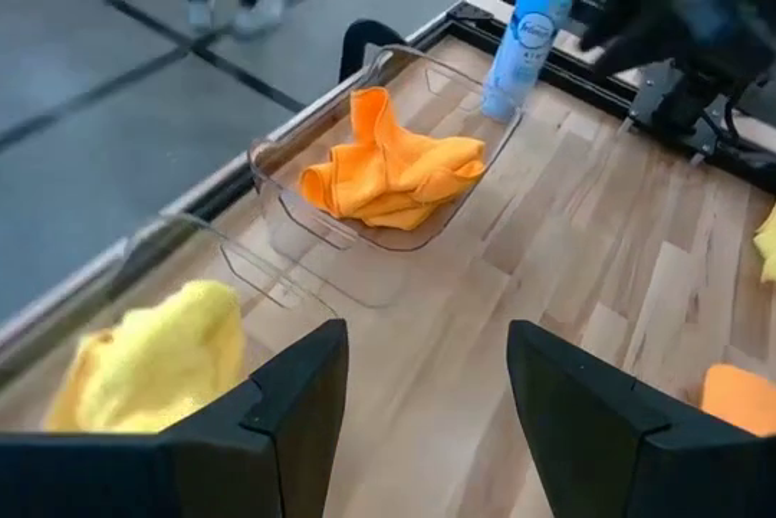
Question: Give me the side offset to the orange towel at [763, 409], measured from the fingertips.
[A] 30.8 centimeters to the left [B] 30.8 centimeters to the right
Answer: B

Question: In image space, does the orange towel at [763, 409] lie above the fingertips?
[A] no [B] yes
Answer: A

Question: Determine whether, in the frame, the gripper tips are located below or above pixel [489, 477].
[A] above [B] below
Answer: A

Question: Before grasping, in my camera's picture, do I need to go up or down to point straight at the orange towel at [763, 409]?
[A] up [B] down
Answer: B

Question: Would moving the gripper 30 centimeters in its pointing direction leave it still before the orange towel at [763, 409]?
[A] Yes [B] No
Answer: B

